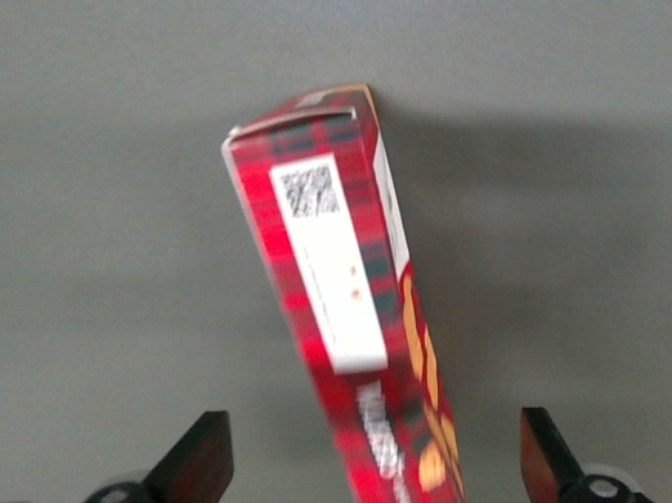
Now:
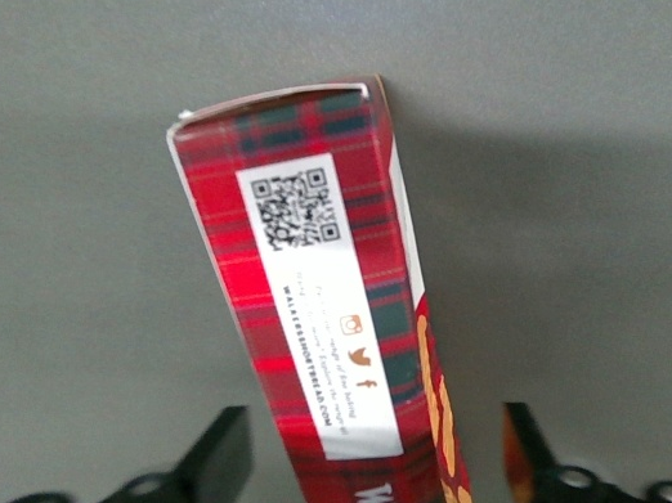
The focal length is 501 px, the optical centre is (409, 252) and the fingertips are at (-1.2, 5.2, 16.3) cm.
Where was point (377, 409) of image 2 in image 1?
[369, 332]
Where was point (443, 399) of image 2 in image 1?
[427, 345]
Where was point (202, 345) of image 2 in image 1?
[228, 303]
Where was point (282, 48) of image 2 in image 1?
[290, 65]
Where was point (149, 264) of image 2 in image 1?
[187, 240]
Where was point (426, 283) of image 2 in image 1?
[413, 250]
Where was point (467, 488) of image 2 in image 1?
[451, 418]
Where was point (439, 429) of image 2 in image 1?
[423, 366]
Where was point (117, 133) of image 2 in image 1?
[155, 133]
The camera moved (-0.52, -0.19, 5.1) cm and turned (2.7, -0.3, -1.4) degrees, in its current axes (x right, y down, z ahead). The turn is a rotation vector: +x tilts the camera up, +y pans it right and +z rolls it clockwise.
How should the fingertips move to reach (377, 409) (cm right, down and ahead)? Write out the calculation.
Same point in image 1: (369, 332)
Lens distortion: small
With the camera's turn undone = (369, 332) rotated by (-2.7, 0.3, 1.4) degrees = (369, 355)
Parallax in y = 355 − 409 = -54 px
Pixels from centre = 355 − 252 = 103 px
Depth = (focal length × move down − pixels from centre × move ahead) / parallax = (501 × (-0.19) − 103 × 5.1) / (-54) = (-95.19 − 525.3) / (-54) = -620.49 / (-54) = 11.5 cm
Right of the camera = (x − centre x) × depth / focal length = (377 − 409) × 11.5 / 501 = -0.7 cm
Down from the camera = (y − centre y) × depth / focal length = (409 − 252) × 11.5 / 501 = 3.6 cm
From the fingertips = (right, down, depth) − fingertips = (-0.7, 3.6, 11.5) − (-1.2, 5.2, 16.3) = (0.5, -1.6, -4.8) cm
Between the fingers? no
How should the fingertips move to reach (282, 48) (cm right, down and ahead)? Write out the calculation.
Same point in image 1: (290, 65)
Lens distortion: small
With the camera's turn undone = (290, 65) rotated by (-2.7, 0.3, 1.4) degrees = (299, 89)
Parallax in y = 89 − 48 = 41 px
Pixels from centre = 89 − 252 = -163 px
Depth = (focal length × move down − pixels from centre × move ahead) / parallax = (501 × (-0.19) − (-163) × 5.1) / 41 = (-95.19 − (-831.3)) / 41 = 736.11 / 41 = 18.0 cm
Right of the camera = (x − centre x) × depth / focal length = (282 − 409) × 18.0 / 501 = -4.6 cm
Down from the camera = (y − centre y) × depth / focal length = (48 − 252) × 18.0 / 501 = -7.3 cm
From the fingertips = (right, down, depth) − fingertips = (-4.6, -7.3, 18.0) − (-1.2, 5.2, 16.3) = (-3.4, -12.5, 1.7) cm
Between the fingers? no
